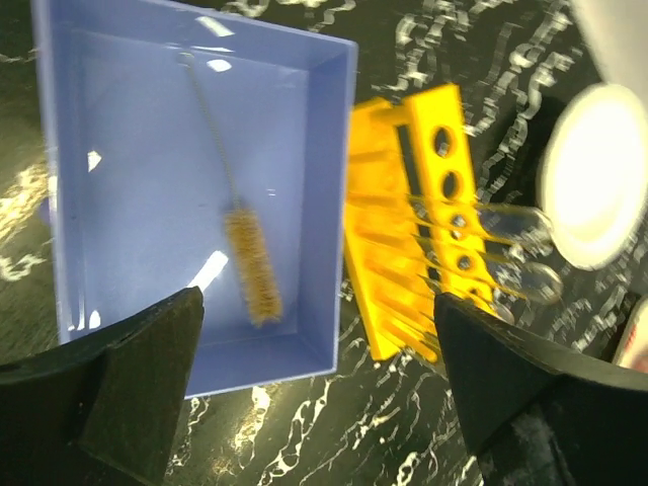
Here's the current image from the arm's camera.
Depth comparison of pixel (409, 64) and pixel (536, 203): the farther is pixel (536, 203).
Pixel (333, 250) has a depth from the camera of twenty-eight centimetres.
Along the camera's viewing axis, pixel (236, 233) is thirty centimetres out.
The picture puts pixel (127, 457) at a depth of nine centimetres.
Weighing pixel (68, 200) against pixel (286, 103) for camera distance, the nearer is pixel (68, 200).
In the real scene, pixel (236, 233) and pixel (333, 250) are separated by eight centimetres, point to point.
